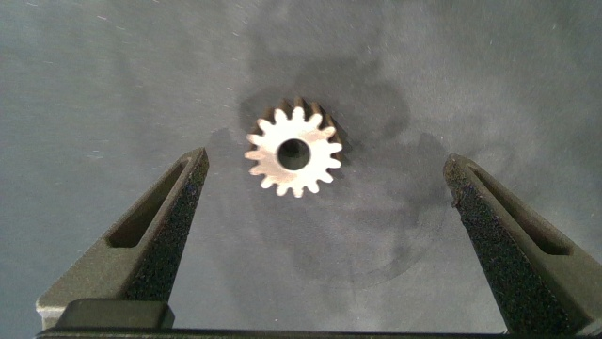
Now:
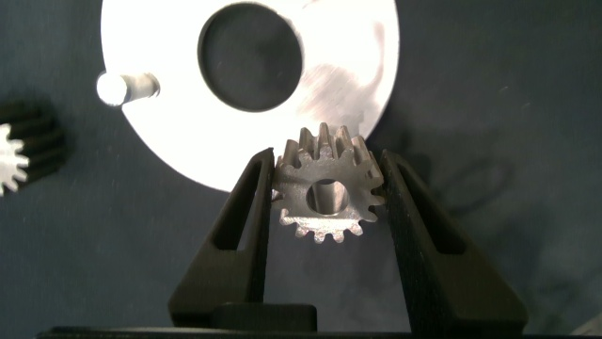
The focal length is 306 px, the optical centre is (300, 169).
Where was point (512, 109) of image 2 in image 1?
out of view
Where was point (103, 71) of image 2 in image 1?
out of view
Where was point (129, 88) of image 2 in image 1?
out of view
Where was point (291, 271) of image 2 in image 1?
[375, 122]
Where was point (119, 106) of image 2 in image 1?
out of view
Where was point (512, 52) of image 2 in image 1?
out of view
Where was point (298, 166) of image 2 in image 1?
moved
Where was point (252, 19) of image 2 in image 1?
out of view
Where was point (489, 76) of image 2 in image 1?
out of view
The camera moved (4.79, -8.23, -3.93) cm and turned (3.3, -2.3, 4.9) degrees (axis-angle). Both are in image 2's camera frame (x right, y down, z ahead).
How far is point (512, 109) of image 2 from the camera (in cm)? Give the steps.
Match in image 1: out of view, so can't triangulate
Depth: about 15.7 cm
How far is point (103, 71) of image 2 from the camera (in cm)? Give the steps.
Match in image 1: out of view, so can't triangulate
Depth: about 14.8 cm
